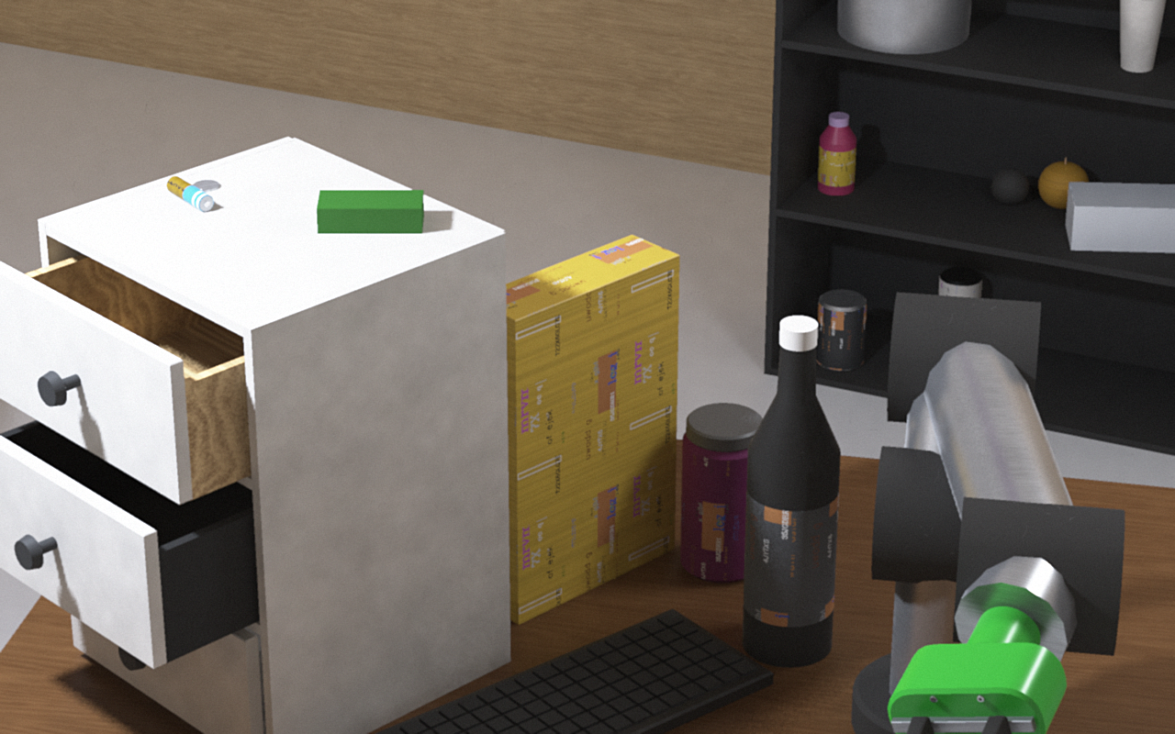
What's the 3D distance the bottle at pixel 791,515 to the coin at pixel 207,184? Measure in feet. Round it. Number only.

2

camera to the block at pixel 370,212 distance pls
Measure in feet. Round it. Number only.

7

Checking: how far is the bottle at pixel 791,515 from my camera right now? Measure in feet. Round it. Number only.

8

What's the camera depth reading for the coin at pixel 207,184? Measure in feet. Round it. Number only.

8

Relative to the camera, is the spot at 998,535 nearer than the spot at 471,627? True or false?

True

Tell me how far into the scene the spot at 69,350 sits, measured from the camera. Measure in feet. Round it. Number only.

7

